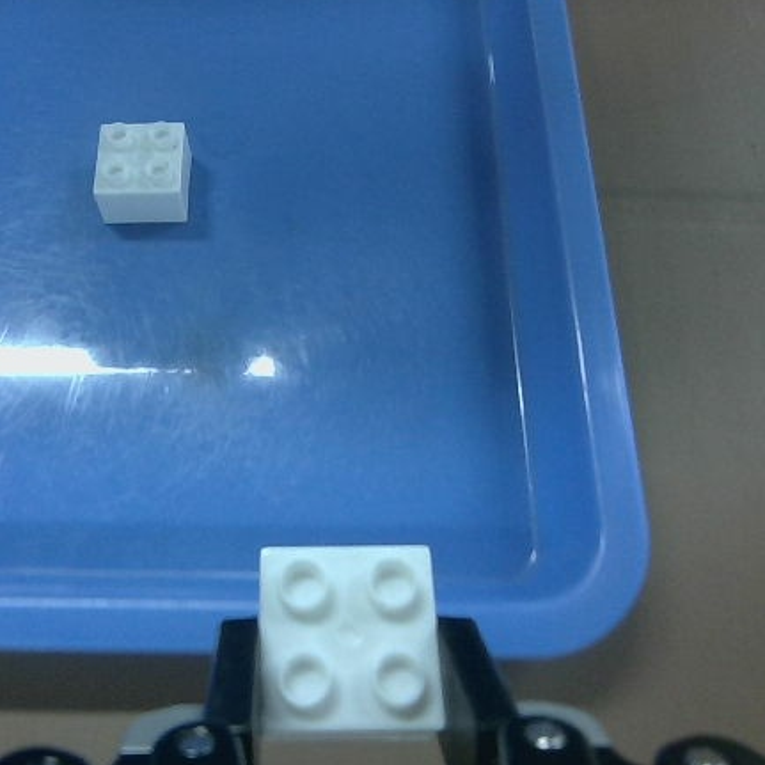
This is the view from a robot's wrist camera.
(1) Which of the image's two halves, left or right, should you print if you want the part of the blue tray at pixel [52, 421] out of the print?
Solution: right
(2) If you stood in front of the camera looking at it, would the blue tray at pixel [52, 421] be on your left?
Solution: no
